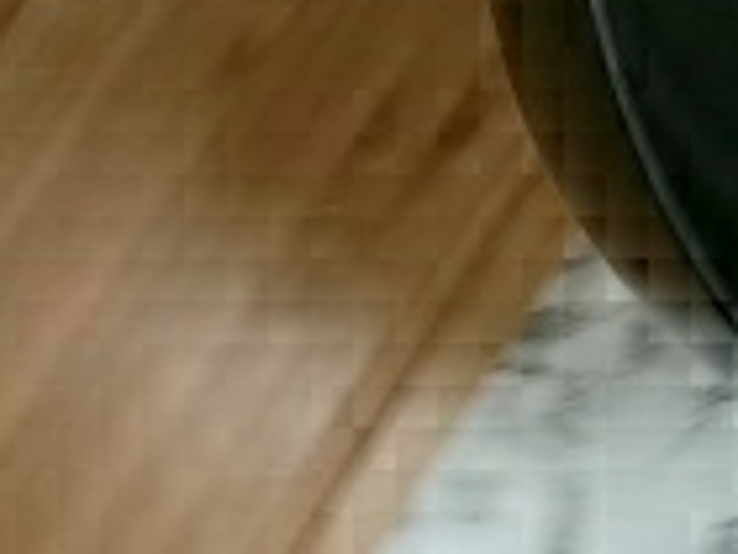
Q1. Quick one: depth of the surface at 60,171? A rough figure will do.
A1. 369 millimeters

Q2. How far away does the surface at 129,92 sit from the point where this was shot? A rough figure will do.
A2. 372 millimeters

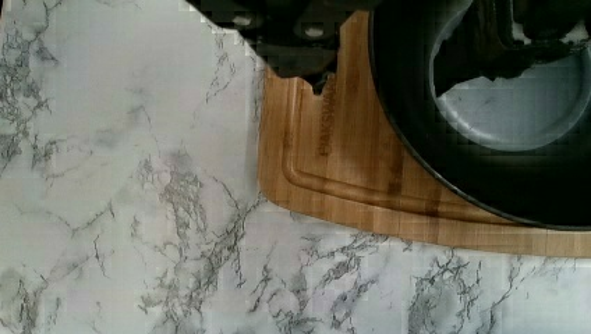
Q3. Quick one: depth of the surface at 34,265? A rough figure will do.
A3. 289 millimeters

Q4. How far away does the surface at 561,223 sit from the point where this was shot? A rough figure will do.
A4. 193 millimeters

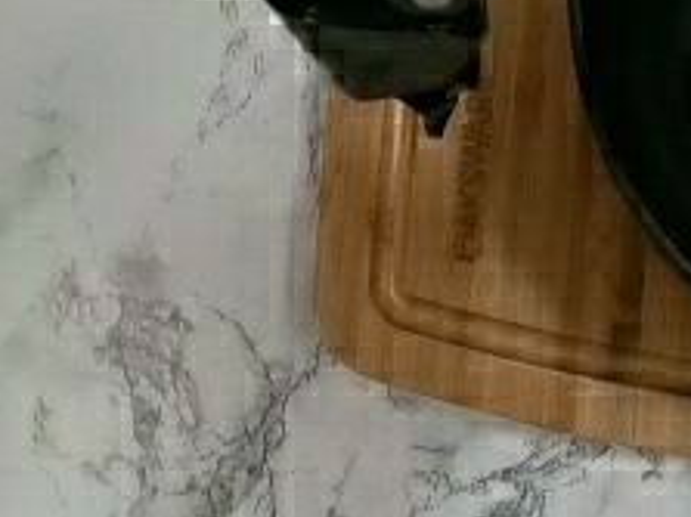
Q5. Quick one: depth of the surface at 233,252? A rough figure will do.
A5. 279 millimeters

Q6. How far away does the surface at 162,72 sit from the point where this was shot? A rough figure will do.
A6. 287 millimeters

